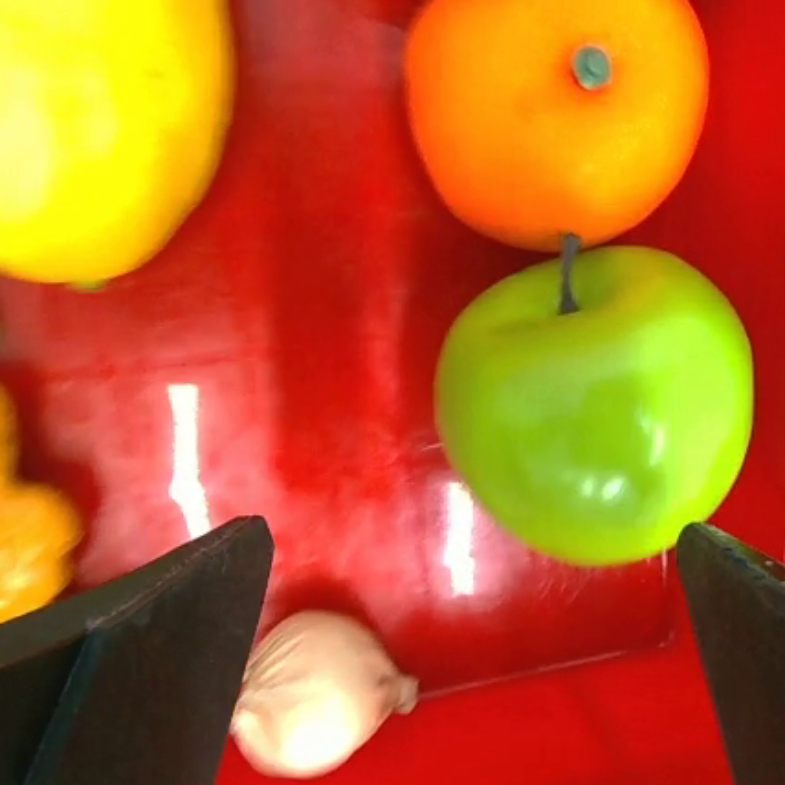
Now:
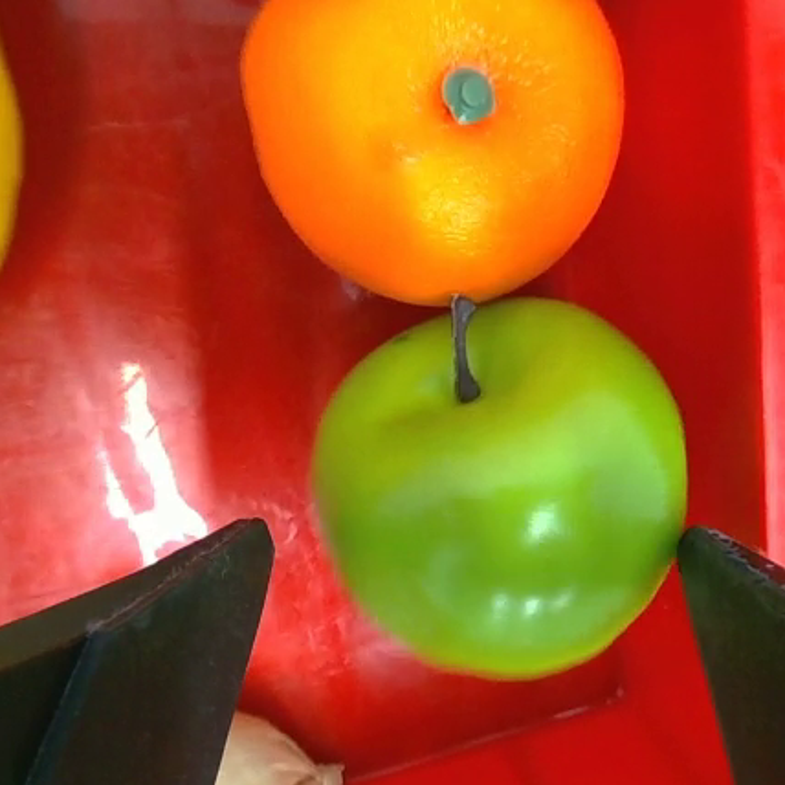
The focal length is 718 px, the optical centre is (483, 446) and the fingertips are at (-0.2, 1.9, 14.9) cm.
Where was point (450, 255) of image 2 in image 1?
[564, 200]
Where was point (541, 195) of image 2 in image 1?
[641, 152]
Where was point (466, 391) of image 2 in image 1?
[568, 307]
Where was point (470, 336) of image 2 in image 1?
[575, 263]
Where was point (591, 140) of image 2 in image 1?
[683, 110]
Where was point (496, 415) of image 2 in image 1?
[594, 319]
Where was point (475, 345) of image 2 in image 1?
[578, 274]
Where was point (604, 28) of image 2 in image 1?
[697, 24]
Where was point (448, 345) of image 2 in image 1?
[556, 274]
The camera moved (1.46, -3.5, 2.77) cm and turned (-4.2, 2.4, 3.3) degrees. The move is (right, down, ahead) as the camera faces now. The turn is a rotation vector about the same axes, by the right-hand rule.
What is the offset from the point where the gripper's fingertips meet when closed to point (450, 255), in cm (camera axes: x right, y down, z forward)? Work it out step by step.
Same point in image 1: (564, 200)
Lens distortion: small
Without the rotation = (564, 200) rotated by (4.2, -2.4, -3.3) degrees = (519, 137)
Shift in y = 137 − 255 = -118 px
Pixels from centre = 137 − 446 = -309 px
Depth = (focal length × move down − pixels from centre × move ahead) ÷ shift = (718 × (-3.5) − (-309) × 2.77) ÷ (-118) = (-2513 − (-855.93)) ÷ (-118) = -1657.07 ÷ (-118) = 14.0 cm
Right of the camera = (x − centre x) × depth ÷ focal length = (450 − 483) × 14.0 ÷ 718 = -0.6 cm
Down from the camera = (y − centre y) × depth ÷ focal length = (255 − 446) × 14.0 ÷ 718 = -3.7 cm
Offset = (right, down, depth) − fingertips = (-0.6, -3.7, 14.0) − (-0.2, 1.9, 14.9) = (-0.4, -5.6, -0.9) cm
Between the fingers? no
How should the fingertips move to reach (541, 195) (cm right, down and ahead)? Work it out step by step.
Same point in image 1: (641, 152)
Lens distortion: small
Without the rotation = (641, 152) rotated by (4.2, -2.4, -3.3) degrees = (595, 83)
Shift in y = 83 − 195 = -112 px
Pixels from centre = 83 − 446 = -363 px
Depth = (focal length × move down − pixels from centre × move ahead) ÷ shift = (718 × (-3.5) − (-363) × 2.77) ÷ (-112) = (-2513 − (-1005.51)) ÷ (-112) = -1507.49 ÷ (-112) = 13.5 cm
Right of the camera = (x − centre x) × depth ÷ focal length = (541 − 483) × 13.5 ÷ 718 = 1.1 cm
Down from the camera = (y − centre y) × depth ÷ focal length = (195 − 446) × 13.5 ÷ 718 = -4.7 cm
Offset = (right, down, depth) − fingertips = (1.1, -4.7, 13.5) − (-0.2, 1.9, 14.9) = (1.3, -6.6, -1.4) cm
Between the fingers? no
